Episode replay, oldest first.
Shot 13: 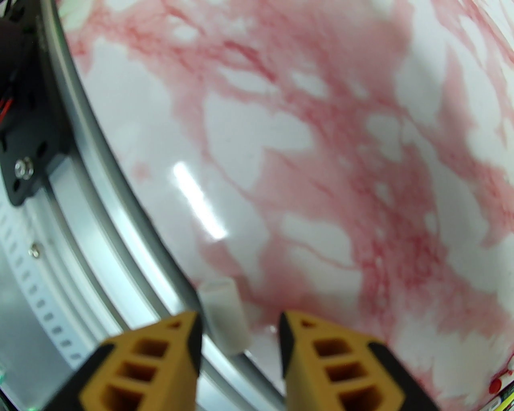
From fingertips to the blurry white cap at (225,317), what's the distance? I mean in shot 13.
12mm
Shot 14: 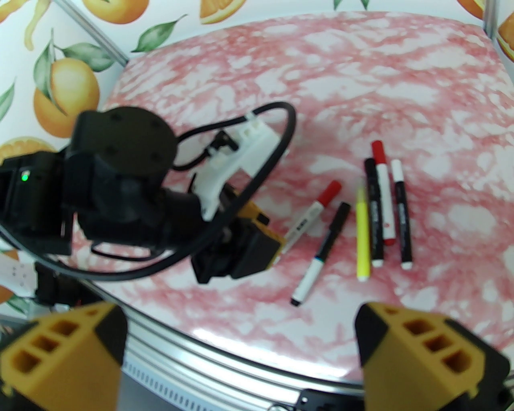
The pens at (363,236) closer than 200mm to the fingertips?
No
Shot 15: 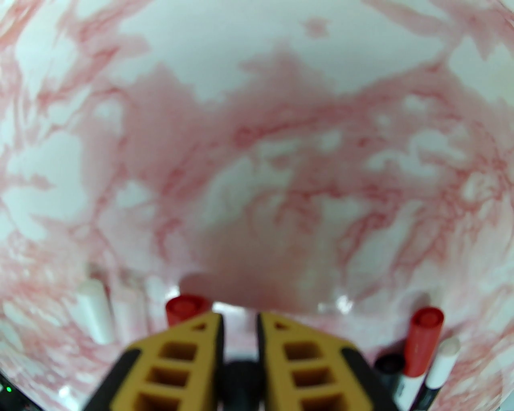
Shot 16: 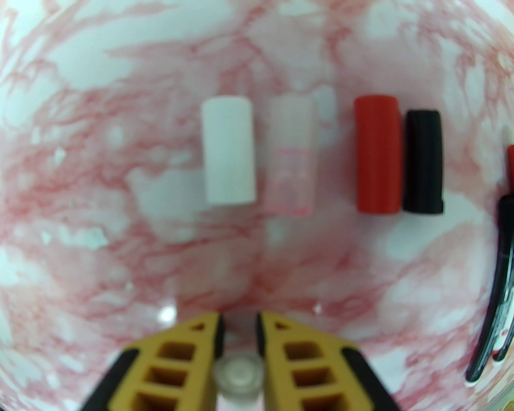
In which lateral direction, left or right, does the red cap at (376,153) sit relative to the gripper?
Right
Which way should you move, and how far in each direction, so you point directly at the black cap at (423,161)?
Right by 60mm, then up by 60mm
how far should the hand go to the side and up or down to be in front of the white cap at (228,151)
Left by 6mm, then up by 61mm
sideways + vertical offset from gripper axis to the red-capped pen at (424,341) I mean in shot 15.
Right by 78mm, then down by 10mm
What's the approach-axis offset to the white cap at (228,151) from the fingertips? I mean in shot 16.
15mm
